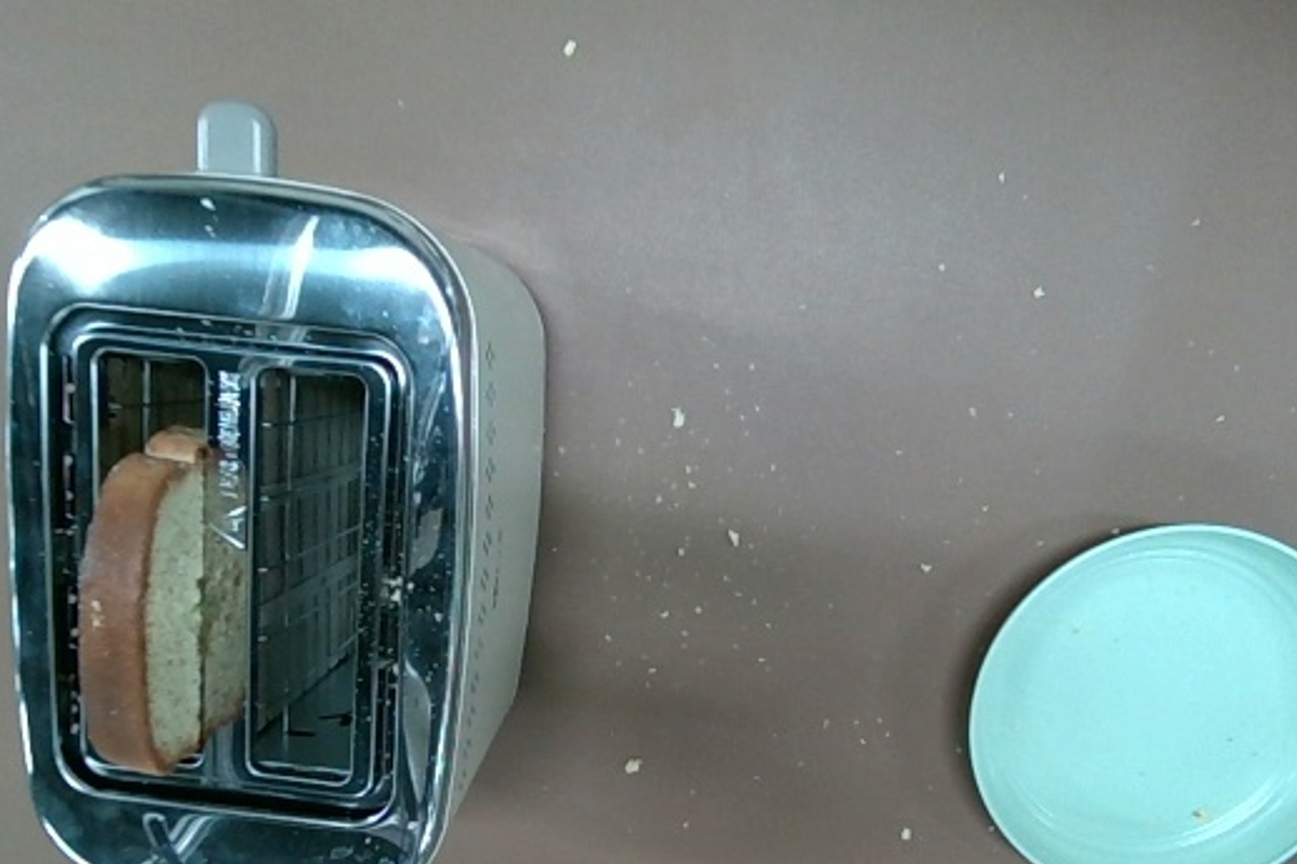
Measure the slice at pixel x=164, y=644 to the blue plate at pixel x=1170, y=730, straight line. No need to be exact.

About 47 centimetres.

Length of the slice (longest side)? No need to be exact.

About 11 centimetres.

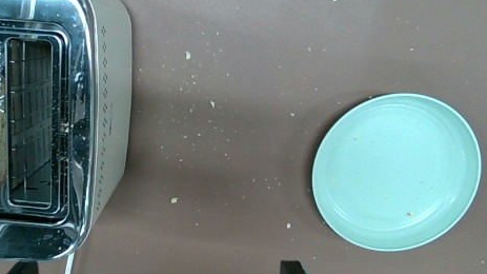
Measure the blue plate at pixel x=399, y=162 to the toaster at pixel x=51, y=34, straight line. No need to be exact.

About 43 centimetres.

